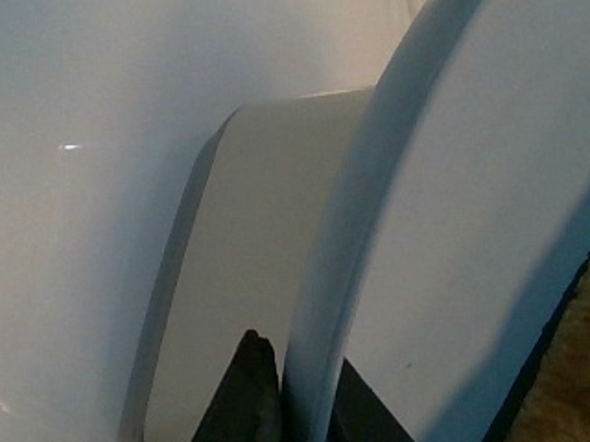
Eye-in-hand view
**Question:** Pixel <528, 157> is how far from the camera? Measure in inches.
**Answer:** 5.2 inches

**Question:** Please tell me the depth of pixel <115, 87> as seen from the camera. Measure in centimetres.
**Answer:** 40.8 centimetres

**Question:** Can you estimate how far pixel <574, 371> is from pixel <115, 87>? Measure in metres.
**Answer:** 0.325 metres

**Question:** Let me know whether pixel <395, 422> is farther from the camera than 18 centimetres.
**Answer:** No

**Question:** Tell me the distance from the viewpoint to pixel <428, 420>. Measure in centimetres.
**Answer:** 12.9 centimetres

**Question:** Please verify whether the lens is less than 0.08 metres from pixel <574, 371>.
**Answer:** No

